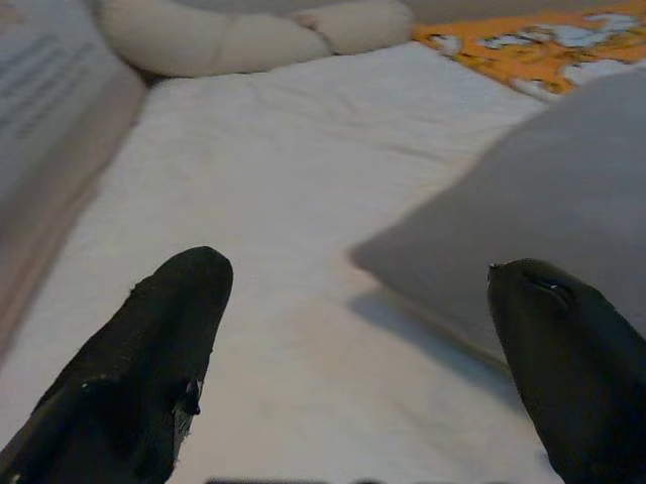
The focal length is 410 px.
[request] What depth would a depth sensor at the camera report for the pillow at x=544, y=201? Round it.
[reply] 26 cm
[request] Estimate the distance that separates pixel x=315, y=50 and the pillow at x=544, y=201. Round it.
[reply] 83 cm
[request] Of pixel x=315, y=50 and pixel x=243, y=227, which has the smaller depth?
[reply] pixel x=243, y=227
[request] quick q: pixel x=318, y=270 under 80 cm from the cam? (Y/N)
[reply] Y
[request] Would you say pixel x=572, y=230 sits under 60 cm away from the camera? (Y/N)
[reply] Y
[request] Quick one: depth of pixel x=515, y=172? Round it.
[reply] 29 cm
